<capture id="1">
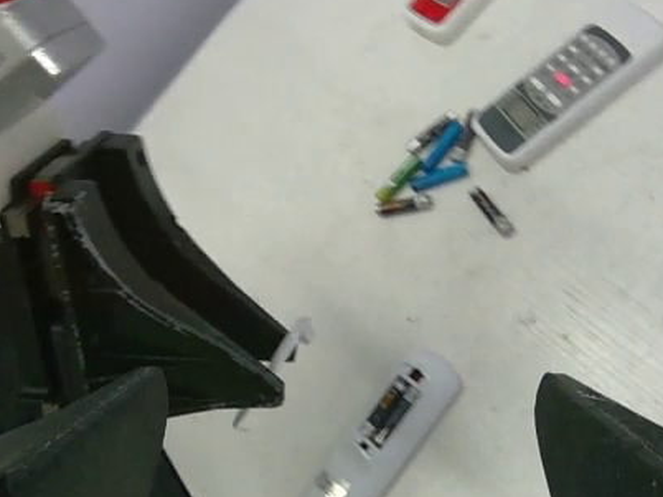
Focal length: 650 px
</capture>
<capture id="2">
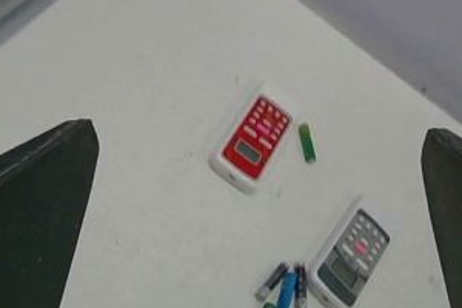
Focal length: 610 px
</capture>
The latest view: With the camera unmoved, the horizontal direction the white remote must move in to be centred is left.
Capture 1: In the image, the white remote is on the right.
